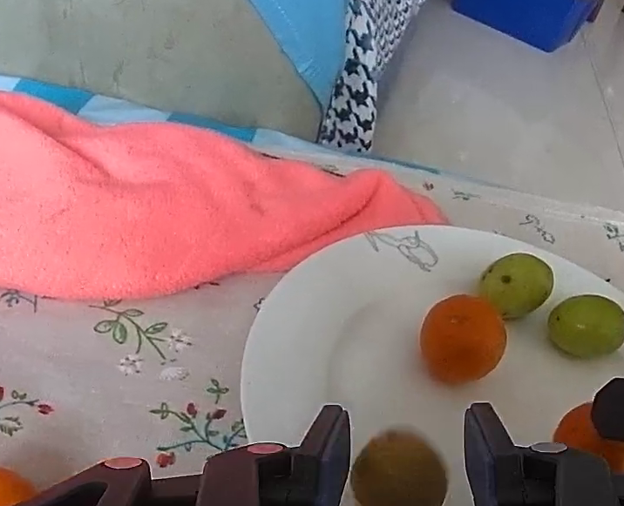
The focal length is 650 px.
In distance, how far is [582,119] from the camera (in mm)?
1307

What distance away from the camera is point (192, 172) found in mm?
293

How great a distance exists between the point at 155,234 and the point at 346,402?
0.341 feet

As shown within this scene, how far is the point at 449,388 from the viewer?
0.243 metres

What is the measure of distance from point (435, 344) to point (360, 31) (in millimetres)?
286

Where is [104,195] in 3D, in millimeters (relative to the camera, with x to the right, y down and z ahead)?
(-88, -24, 266)

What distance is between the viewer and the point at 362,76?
1.557 feet

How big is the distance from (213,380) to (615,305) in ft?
0.569

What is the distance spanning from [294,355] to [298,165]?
123 millimetres

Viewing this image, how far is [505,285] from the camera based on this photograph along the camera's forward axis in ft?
0.869

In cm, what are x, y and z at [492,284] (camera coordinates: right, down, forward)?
(7.6, 1.3, 26.7)

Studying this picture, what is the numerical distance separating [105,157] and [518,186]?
0.852m

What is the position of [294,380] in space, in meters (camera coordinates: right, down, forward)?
(-0.007, 0.044, 0.225)

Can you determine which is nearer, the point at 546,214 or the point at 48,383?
the point at 48,383

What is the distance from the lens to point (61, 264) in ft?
0.815

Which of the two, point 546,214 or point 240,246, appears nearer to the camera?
point 240,246

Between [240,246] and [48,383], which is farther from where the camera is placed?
[240,246]

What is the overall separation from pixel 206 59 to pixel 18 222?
17.3 centimetres

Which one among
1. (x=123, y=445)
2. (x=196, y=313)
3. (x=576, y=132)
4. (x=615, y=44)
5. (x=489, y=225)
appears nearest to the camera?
(x=123, y=445)

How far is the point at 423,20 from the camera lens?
5.118ft

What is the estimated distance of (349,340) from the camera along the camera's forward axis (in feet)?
0.823

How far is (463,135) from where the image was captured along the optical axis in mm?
1126

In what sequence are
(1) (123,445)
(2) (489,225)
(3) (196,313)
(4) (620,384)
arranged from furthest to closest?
(2) (489,225)
(3) (196,313)
(1) (123,445)
(4) (620,384)
